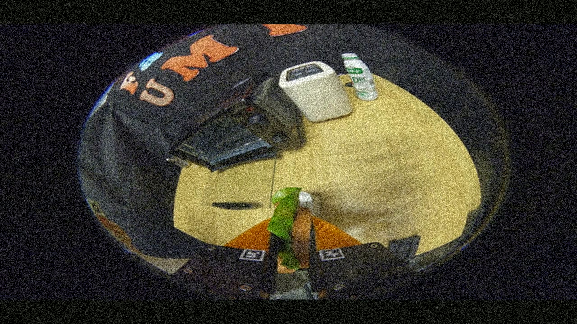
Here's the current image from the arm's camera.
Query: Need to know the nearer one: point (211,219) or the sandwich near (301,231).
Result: That would be the sandwich near (301,231).
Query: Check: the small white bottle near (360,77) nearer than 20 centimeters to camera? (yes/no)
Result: No
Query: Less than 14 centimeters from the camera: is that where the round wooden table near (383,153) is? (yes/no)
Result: No
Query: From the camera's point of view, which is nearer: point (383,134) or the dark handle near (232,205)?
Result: Looks like point (383,134).
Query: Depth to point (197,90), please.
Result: 57.6 centimeters, roughly.
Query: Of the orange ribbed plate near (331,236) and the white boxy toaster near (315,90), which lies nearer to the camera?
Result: Closer: the orange ribbed plate
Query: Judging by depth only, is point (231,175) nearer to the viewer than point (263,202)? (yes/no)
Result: No
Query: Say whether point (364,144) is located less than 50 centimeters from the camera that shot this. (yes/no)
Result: Yes
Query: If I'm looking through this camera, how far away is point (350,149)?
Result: Close to 29.8 centimeters.
